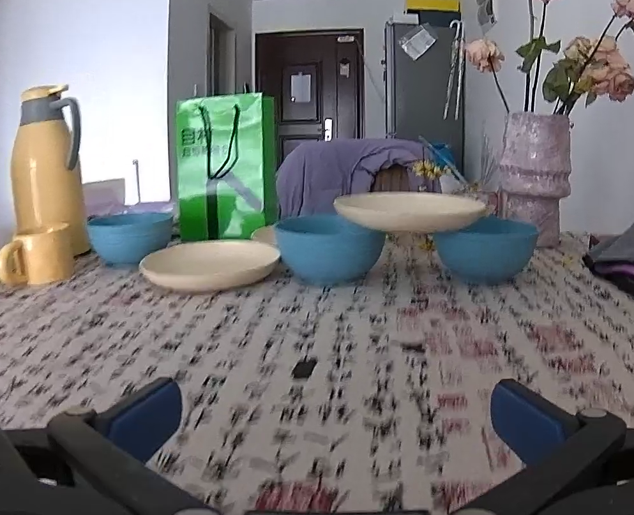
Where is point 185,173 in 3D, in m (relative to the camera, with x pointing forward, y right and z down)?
(0.860, -0.247, -0.158)

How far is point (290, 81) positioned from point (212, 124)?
174.98 inches

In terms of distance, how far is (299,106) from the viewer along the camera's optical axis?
500.7 centimetres

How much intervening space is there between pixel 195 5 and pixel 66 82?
1.131m

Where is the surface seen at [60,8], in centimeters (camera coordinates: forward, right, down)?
(280.0, -191.5, -185.1)

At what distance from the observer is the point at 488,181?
8.193ft

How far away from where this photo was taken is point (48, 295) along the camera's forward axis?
0.570 meters

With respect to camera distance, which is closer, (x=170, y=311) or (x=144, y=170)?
(x=170, y=311)

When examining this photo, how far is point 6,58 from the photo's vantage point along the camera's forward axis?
115.49 inches

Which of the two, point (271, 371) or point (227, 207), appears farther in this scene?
point (227, 207)

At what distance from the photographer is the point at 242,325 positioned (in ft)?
1.553

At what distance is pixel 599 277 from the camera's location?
577 millimetres

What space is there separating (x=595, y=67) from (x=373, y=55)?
446.9cm

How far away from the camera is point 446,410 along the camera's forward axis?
1.023 ft

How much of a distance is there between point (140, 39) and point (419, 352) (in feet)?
10.285

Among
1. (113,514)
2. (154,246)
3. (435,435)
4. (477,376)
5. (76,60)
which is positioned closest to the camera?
(113,514)

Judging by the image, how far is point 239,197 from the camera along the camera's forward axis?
2.809 ft

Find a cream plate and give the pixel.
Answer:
[410,212]
